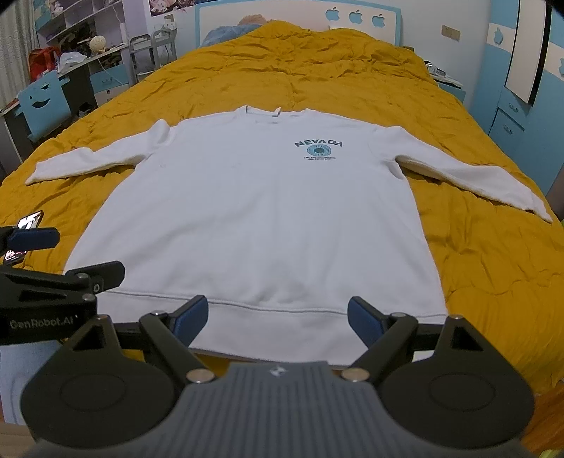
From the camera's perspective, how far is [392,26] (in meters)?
1.26

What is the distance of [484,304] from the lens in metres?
0.23

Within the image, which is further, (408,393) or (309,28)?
(309,28)

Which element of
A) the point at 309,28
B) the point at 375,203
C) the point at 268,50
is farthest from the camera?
the point at 309,28

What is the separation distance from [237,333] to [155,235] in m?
0.17

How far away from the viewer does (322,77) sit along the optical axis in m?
0.85

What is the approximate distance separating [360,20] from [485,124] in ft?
4.01

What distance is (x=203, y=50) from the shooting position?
3.672ft

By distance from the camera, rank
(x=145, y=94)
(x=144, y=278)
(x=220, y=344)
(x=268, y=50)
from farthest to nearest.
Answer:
1. (x=268, y=50)
2. (x=145, y=94)
3. (x=144, y=278)
4. (x=220, y=344)

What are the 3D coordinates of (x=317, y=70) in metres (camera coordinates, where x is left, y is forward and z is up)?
(-0.165, 0.933, 0.700)

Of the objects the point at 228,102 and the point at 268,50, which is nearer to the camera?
the point at 228,102

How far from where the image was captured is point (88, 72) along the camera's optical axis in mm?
1445

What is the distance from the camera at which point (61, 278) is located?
104 mm

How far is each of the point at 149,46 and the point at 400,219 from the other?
2.01 meters

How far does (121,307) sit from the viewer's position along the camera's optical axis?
23.5 cm

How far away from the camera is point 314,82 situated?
79.2 centimetres

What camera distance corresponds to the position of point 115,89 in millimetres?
1567

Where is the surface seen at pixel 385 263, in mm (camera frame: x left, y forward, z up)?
(-117, 269, -28)

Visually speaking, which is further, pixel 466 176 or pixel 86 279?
pixel 466 176

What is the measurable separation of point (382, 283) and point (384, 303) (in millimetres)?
24

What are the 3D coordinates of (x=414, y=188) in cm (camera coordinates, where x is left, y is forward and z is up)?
(-22.6, 38.8, 8.3)

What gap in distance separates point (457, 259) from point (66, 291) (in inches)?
15.60

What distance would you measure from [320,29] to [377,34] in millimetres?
404
